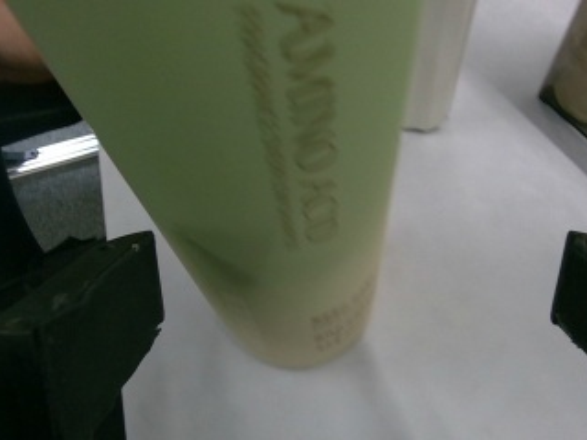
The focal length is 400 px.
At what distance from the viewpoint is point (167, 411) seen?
0.605 ft

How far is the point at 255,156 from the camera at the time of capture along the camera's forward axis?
7.9cm

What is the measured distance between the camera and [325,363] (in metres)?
0.188

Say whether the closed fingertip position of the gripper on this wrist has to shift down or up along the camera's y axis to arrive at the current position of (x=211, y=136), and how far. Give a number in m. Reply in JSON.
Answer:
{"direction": "up", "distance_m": 0.022}

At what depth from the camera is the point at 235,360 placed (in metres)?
0.194

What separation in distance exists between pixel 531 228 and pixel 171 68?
21.8 centimetres

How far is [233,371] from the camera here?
191 millimetres

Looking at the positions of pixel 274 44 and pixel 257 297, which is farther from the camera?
pixel 257 297

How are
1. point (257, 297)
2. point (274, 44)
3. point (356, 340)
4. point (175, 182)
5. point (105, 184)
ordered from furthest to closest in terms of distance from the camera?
point (105, 184) → point (356, 340) → point (257, 297) → point (175, 182) → point (274, 44)

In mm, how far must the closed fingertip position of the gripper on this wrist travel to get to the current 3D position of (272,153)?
43

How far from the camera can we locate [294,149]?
0.261ft

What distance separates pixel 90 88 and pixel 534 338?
0.667ft

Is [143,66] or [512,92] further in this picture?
[512,92]

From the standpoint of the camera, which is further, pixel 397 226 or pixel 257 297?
pixel 397 226

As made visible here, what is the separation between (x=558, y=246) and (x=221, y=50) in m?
0.217

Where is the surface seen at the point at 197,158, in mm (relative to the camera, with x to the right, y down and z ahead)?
(-18, -12, 79)

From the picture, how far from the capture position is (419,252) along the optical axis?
21.6 centimetres

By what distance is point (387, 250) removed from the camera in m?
0.219

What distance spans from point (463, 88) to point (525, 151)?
71 mm

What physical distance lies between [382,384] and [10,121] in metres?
0.315

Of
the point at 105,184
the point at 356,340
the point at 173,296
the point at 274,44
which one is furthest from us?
the point at 105,184

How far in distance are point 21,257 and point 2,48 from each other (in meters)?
0.230

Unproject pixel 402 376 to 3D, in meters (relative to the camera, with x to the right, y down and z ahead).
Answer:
(0.050, 0.072, 0.180)

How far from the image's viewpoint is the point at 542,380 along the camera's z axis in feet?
0.563

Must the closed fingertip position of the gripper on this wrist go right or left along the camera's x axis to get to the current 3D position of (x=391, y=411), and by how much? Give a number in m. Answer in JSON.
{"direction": "right", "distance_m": 0.027}

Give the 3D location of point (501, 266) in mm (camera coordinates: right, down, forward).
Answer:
(111, 25, 205)

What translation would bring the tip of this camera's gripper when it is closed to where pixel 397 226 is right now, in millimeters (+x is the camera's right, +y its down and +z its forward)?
(44, -3, 116)
